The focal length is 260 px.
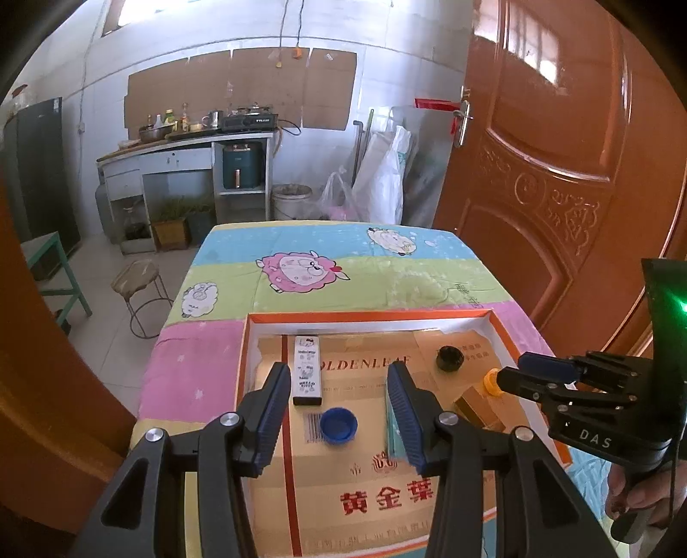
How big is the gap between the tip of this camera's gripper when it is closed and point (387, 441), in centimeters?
11.1

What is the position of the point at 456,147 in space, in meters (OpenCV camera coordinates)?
(0.443, -0.584, 0.816)

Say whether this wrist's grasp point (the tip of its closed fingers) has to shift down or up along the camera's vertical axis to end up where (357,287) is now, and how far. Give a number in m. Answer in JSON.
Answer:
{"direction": "up", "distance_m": 0.051}

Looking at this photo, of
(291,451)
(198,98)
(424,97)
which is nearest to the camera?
(291,451)

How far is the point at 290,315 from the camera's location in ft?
0.867

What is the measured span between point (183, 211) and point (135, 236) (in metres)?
0.446

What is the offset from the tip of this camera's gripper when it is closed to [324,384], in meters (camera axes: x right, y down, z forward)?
(-0.015, 0.045, 0.108)

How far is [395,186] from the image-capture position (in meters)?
1.279

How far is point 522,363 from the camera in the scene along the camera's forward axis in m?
0.176

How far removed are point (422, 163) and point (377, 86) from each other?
2.641 ft

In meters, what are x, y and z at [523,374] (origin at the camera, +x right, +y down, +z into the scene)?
(0.127, 0.052, 0.146)

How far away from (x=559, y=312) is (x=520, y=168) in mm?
413

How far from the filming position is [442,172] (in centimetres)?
132.0

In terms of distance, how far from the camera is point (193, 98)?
1259 millimetres

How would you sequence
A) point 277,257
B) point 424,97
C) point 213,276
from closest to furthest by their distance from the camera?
point 213,276 → point 277,257 → point 424,97

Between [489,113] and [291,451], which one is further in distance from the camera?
[489,113]

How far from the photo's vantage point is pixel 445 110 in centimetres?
112.0

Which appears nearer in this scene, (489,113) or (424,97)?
(489,113)

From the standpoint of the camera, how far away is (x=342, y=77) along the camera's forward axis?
1403 mm

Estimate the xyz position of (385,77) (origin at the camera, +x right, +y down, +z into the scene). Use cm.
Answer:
(33.6, -166.7, 142.9)

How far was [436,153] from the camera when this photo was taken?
129.5 centimetres

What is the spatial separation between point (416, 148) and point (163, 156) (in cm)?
154.0

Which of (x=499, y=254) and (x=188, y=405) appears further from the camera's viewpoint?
(x=499, y=254)

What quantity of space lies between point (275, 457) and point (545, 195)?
772mm

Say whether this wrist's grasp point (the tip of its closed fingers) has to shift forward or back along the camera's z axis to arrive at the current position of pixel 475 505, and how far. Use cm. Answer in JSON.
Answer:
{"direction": "back", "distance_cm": 8.9}

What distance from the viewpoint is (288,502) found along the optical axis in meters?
0.153

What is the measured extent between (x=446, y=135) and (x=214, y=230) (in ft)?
4.531
